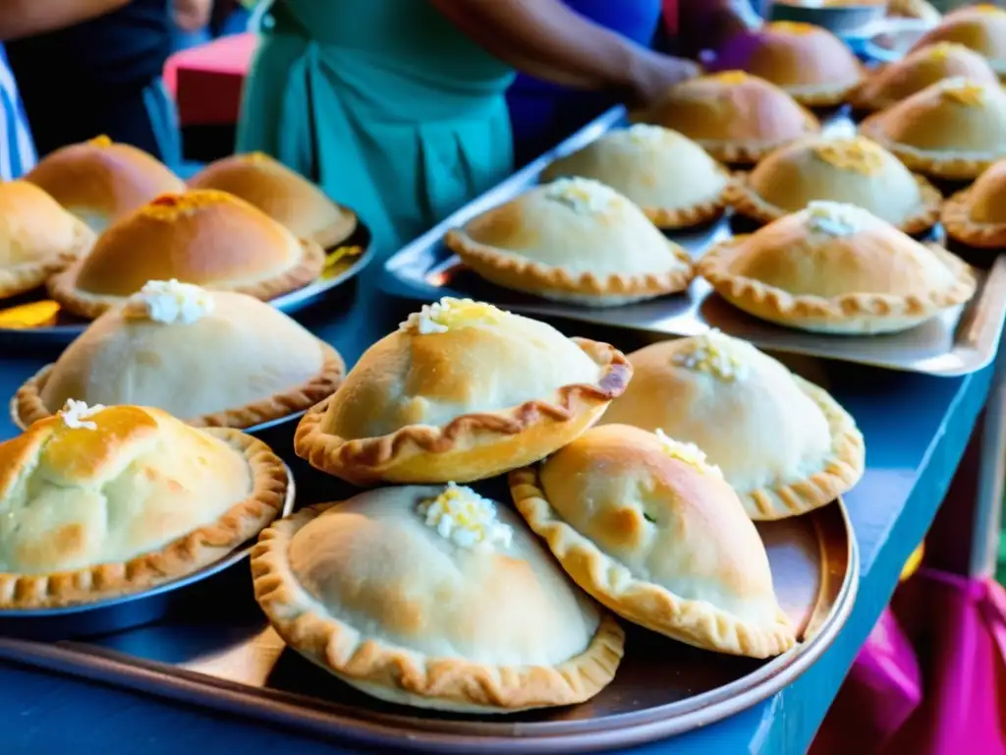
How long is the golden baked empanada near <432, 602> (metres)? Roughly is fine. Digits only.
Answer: 0.14
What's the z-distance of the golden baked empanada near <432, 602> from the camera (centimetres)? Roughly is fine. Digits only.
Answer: 57
